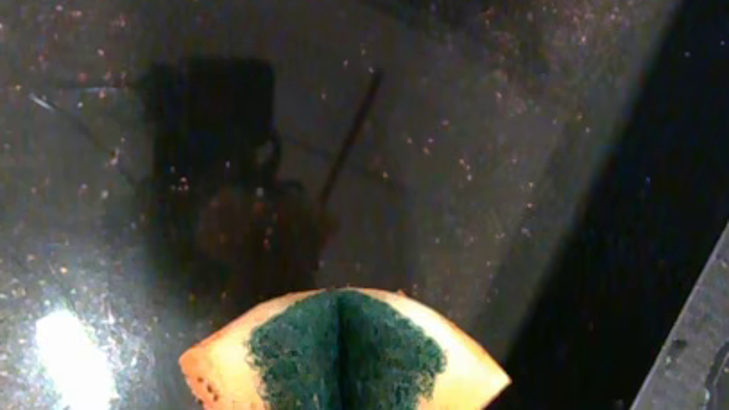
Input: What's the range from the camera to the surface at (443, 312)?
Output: About 16.3 centimeters from the camera.
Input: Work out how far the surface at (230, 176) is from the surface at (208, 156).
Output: Estimated: 0.7 centimeters.
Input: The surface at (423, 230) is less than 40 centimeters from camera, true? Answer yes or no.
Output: yes
